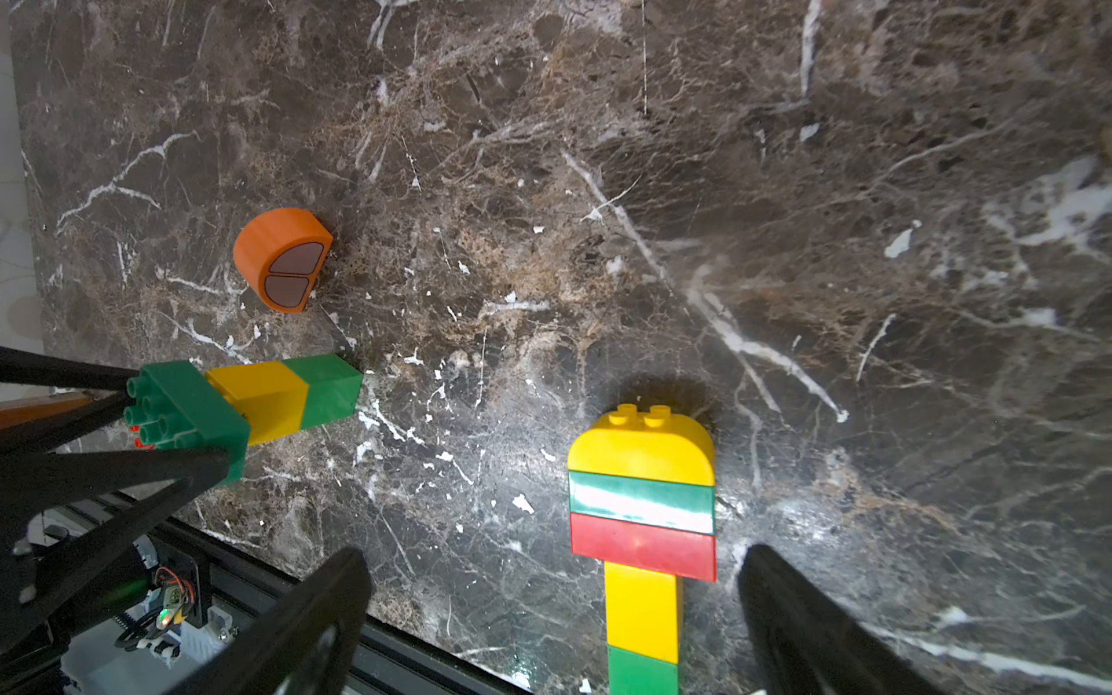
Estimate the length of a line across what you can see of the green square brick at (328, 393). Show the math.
True size ≈ 4.2 cm
Edge pixels: (318, 356), (336, 419)
Size in pixels = √((336 − 318)² + (419 − 356)²) = 66 px
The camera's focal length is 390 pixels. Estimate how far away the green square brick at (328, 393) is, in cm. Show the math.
Depth = focal length × true size / size in pixels = 390 × 4.2 / 66 = 24.8 cm
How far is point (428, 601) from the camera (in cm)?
26.8
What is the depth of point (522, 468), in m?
0.23
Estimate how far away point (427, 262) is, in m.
0.24
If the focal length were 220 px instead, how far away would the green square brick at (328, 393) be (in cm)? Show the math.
Depth = focal length × true size / size in pixels = 220 × 4.2 / 66 = 14.0 cm
